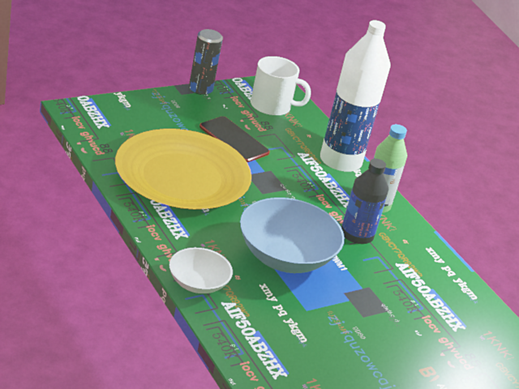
Tell me how far into the scene the plate seen at (183, 168) sits, measured from the camera. I need it in m. Digits only. 2.25
How far back from the lens is the bowl seen at (200, 270) in m? Digits only. 2.01
Find the distance between the mug seen at (276, 86) and the camera. I need it in m. Digits only. 2.44
